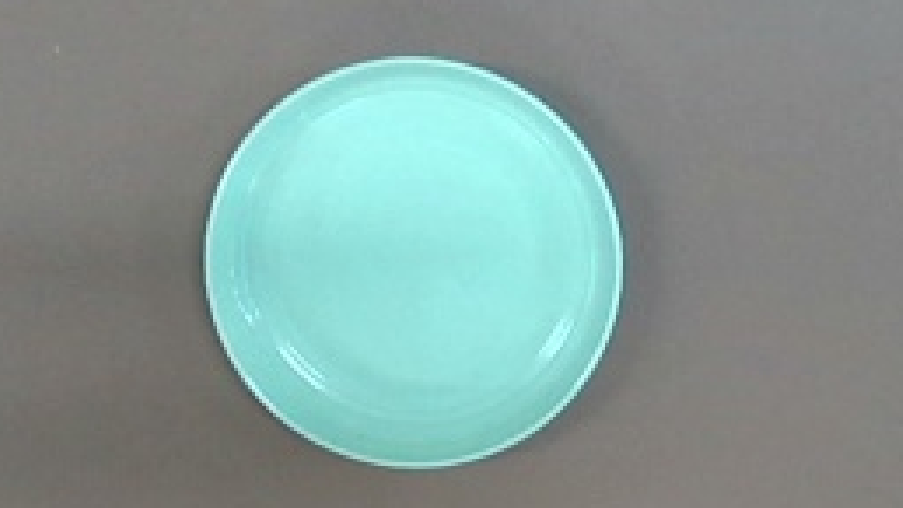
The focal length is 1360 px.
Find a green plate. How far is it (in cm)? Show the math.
Location: (414, 229)
Endpoints: (208, 262), (621, 262)
Size in pixels = 621 - 208 = 413 px
Actual size ≈ 19.7 cm
Depth = focal length × actual size / size in pixels = 1360 × 19.7 / 413 = 64.9 cm
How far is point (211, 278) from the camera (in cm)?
64.6
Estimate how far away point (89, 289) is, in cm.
67.5
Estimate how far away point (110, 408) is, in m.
0.686
